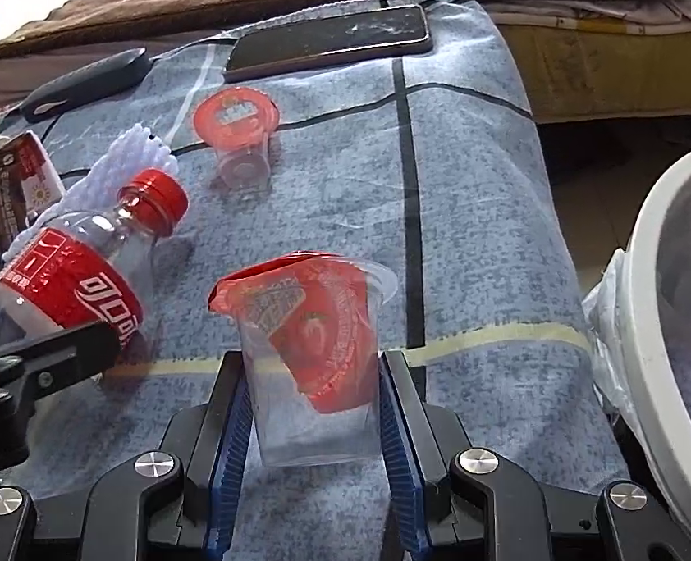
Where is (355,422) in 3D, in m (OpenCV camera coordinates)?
(0.003, 0.034, 0.117)

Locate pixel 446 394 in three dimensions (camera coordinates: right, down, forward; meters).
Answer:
(0.033, 0.037, 0.161)

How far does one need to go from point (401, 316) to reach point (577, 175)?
861mm

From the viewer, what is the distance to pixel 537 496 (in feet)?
0.238

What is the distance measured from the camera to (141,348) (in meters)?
0.199

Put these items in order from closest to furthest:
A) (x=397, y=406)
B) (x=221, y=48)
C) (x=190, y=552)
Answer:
(x=190, y=552), (x=397, y=406), (x=221, y=48)

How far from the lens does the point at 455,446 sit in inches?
3.46

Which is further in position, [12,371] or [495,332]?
[495,332]

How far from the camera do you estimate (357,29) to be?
0.357 metres

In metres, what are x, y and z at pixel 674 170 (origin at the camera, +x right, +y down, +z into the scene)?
(0.157, -0.048, 0.199)

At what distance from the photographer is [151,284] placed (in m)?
0.218

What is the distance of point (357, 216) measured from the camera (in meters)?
0.222

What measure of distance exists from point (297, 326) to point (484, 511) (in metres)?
0.055

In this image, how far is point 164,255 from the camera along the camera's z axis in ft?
0.771

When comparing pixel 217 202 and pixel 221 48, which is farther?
pixel 221 48

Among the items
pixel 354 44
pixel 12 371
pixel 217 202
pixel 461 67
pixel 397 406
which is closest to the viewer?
pixel 397 406

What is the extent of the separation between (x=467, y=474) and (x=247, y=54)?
36.9 centimetres

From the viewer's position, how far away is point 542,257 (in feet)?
0.605

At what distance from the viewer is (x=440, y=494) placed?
7.7cm

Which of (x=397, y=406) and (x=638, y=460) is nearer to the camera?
(x=397, y=406)

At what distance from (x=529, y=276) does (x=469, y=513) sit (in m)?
0.119

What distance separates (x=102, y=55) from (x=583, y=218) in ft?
2.832
